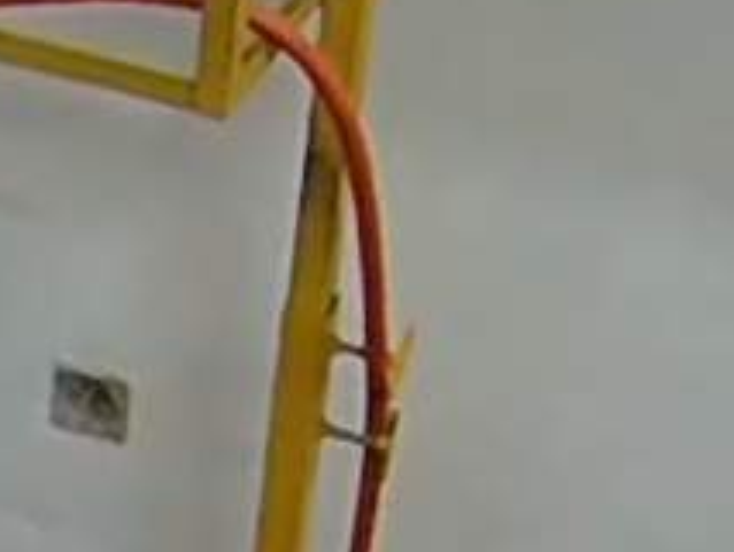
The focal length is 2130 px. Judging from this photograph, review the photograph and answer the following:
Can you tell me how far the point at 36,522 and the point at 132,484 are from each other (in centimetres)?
13.4

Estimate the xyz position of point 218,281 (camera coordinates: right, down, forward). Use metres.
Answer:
(-0.122, 0.004, 1.738)

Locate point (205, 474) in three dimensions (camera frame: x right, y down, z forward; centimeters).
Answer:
(-14.5, 17.7, 189.4)

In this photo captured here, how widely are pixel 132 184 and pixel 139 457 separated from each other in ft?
1.068

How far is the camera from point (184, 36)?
1.235 meters

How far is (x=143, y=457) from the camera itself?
1.922 metres

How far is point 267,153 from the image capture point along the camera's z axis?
1.588 metres

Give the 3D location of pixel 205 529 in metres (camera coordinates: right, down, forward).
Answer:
(-0.148, 0.231, 1.936)

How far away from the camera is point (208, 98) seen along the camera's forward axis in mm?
1250

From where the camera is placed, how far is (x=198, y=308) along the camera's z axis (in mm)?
1774

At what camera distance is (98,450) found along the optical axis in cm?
194.1

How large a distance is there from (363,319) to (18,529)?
0.680 metres

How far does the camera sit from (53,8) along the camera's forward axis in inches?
48.68

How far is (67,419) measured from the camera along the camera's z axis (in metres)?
1.930

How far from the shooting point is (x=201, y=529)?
6.362 ft
